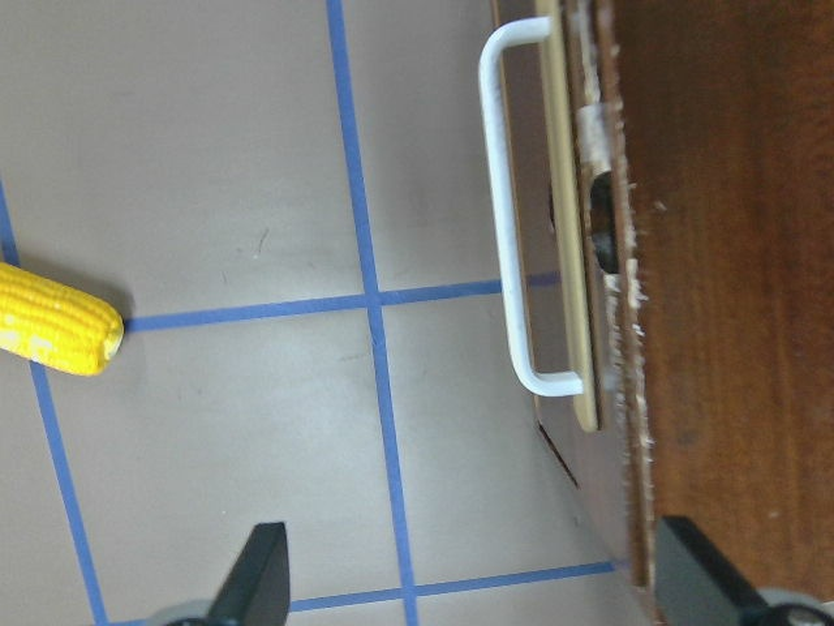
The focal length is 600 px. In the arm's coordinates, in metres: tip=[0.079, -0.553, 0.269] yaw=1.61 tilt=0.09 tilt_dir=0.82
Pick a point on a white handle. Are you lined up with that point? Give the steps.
White handle: at (534, 29)
Spot straight below the gripper: (414, 325)
Offset right in the image: about 0.046 m
Offset up in the image: about 0.156 m
Image right, in the arm's axes = (cos(yaw), sin(yaw)) = (cos(1.61), sin(1.61)) = (-0.039, 0.999)
Image up, in the arm's axes = (-sin(yaw), cos(yaw)) = (-0.999, -0.039)
Move = offset right * image right + offset up * image up = 0.046 * (-0.039, 0.999) + 0.156 * (-0.999, -0.039) = (-0.158, 0.040) m
Target = tip + move = (0.079, -0.553) + (-0.158, 0.040) = (-0.079, -0.513) m
Distance to move = sqrt((-0.158)^2 + 0.040^2) = 0.163 m
Lined up (within 0.02 m)? 0.163 >= 0.02, so no
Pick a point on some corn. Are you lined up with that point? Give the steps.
Corn: at (59, 326)
Spot straight below the gripper: (414, 325)
Offset right in the image: about -0.226 m
Offset up in the image: about 0.017 m
Image right, in the arm's axes = (cos(yaw), sin(yaw)) = (cos(1.61), sin(1.61)) = (-0.039, 0.999)
Image up, in the arm's axes = (-sin(yaw), cos(yaw)) = (-0.999, -0.039)
Move = offset right * image right + offset up * image up = -0.226 * (-0.039, 0.999) + 0.017 * (-0.999, -0.039) = (-0.008, -0.226) m
Target = tip + move = (0.079, -0.553) + (-0.008, -0.226) = (0.071, -0.779) m
Distance to move = sqrt((-0.008)^2 + (-0.226)^2) = 0.226 m
Lined up (within 0.02 m)? 0.226 >= 0.02, so no
